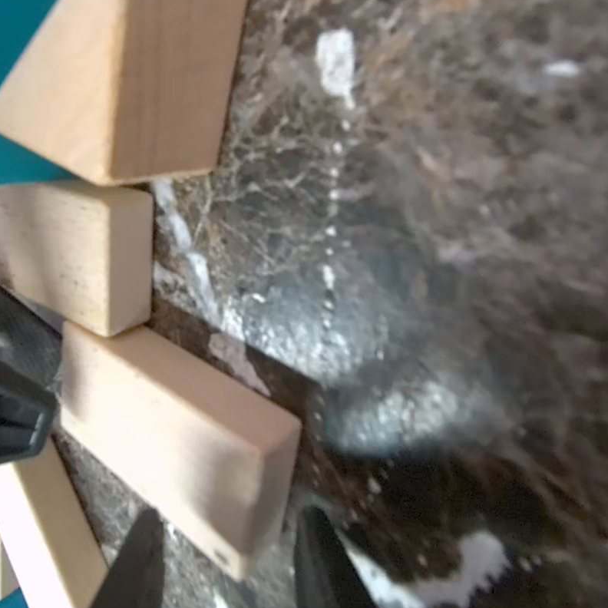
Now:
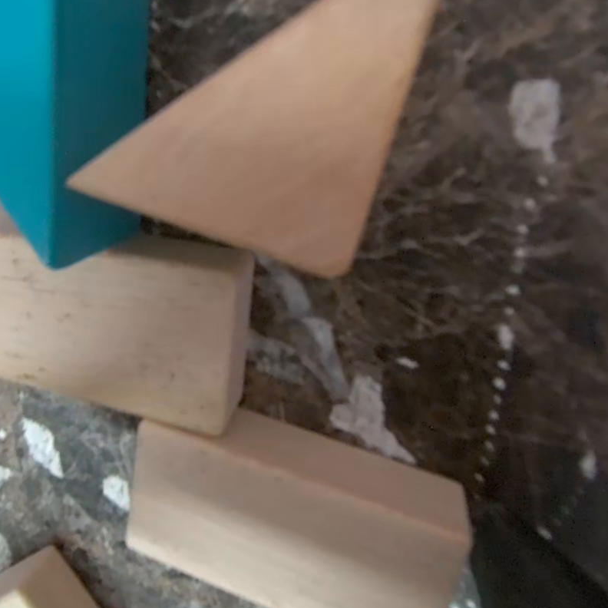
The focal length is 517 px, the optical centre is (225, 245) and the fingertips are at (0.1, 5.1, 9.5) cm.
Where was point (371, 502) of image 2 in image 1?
[197, 409]
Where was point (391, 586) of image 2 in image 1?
[215, 492]
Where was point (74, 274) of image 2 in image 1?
[23, 200]
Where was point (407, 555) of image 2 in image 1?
[221, 462]
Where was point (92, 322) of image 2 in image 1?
[35, 239]
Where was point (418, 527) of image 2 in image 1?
[230, 438]
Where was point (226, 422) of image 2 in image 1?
[114, 328]
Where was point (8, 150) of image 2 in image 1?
out of view
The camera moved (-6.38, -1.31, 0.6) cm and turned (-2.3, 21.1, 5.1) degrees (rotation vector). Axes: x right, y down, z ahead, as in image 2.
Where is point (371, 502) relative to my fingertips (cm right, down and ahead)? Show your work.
Match in image 1: (197, 409)
Lens distortion: small
Without the rotation = (197, 409) rotated by (2.3, -21.1, -5.1) degrees = (10, 410)
Shift in x = 10 - 371 = -361 px
Pixels from centre = 10 - 225 = -215 px
Depth = (focal length * move right - pixels from centre * move ahead) / shift = (517 * (-6.38) - (-215) * 0.6) / (-361) = (-3298.46 - (-129)) / (-361) = -3169.46 / (-361) = 8.8 cm
Right of the camera ≈ 2.5 cm
Down from the camera ≈ 4.1 cm
Offset = (right, down, depth) - fingertips = (2.5, 4.1, 8.8) - (0.1, 5.1, 9.5) = (2.4, -1.0, -0.7) cm
Between the fingers? maybe
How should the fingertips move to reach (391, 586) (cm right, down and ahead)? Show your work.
Match in image 1: (215, 492)
Lens distortion: small
Without the rotation = (215, 492) rotated by (2.3, -21.1, -5.1) degrees = (40, 492)
Shift in x = 40 - 391 = -351 px
Pixels from centre = 40 - 225 = -185 px
Depth = (focal length * move right - pixels from centre * move ahead) / shift = (517 * (-6.38) - (-185) * 0.6) / (-351) = (-3298.46 - (-111)) / (-351) = -3187.46 / (-351) = 9.1 cm
Right of the camera ≈ 2.9 cm
Down from the camera ≈ 5.6 cm
Offset = (right, down, depth) - fingertips = (2.9, 5.6, 9.1) - (0.1, 5.1, 9.5) = (2.8, 0.5, -0.4) cm
Between the fingers? maybe
